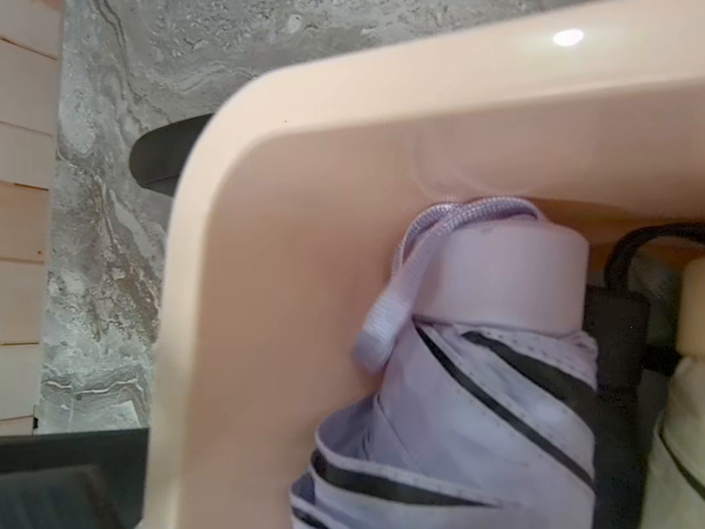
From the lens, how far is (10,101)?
546mm

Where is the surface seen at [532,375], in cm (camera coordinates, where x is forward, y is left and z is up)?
(12.1, -4.0, -2.3)

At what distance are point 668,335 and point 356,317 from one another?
0.08m

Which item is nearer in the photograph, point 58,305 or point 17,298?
point 58,305

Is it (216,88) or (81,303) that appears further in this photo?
(81,303)

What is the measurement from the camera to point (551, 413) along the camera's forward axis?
0.12m

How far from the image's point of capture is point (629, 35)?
0.219ft

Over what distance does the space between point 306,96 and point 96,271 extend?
15.01 inches

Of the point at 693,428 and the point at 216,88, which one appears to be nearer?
the point at 693,428

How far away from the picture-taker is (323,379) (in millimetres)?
145

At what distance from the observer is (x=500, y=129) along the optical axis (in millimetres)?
87

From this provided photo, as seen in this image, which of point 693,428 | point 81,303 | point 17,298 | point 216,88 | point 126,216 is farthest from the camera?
point 17,298

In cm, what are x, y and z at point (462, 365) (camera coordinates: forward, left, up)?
(12.6, -2.5, -2.1)

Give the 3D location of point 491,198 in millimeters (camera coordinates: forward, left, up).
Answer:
(128, -32, 14)

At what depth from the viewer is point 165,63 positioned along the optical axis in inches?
15.63

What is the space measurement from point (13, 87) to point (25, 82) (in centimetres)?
1.2

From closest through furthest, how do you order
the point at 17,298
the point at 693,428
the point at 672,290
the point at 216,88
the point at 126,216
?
the point at 693,428, the point at 672,290, the point at 216,88, the point at 126,216, the point at 17,298

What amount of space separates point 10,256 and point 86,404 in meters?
0.19

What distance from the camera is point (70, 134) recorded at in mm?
473

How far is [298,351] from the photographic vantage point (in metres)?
0.14

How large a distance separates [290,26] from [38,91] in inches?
13.93

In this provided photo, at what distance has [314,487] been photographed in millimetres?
134
